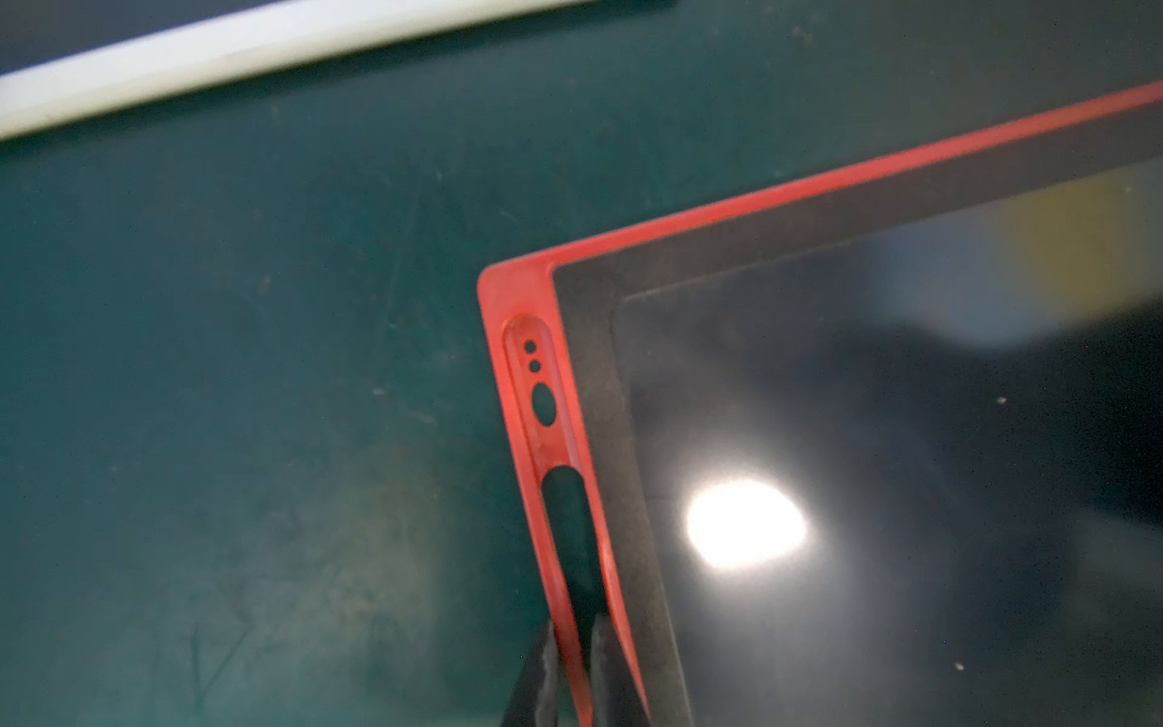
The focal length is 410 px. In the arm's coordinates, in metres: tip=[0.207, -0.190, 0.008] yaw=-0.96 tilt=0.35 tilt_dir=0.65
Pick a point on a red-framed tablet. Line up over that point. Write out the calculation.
Red-framed tablet: at (660, 319)
Spot straight below the gripper: (575, 623)
Error right in the image ≈ 0.017 m
Error up in the image ≈ 0.065 m
Image right, in the arm's axes = (cos(yaw), sin(yaw)) = (cos(-0.96), sin(-0.96)) = (0.574, -0.819)
Image up, in the arm's axes = (-sin(yaw), cos(yaw)) = (0.819, 0.574)
Move = error right × image right + error up × image up = 0.017 × (0.574, -0.819) + 0.065 × (0.819, 0.574) = (0.063, 0.023) m
New position = tip + move = (0.207, -0.190) + (0.063, 0.023) = (0.270, -0.167) m
Length of the move = √(0.063² + 0.023²) = 0.067 m
Already lined up (within 0.02 m)? 0.067 ≥ 0.02, so no
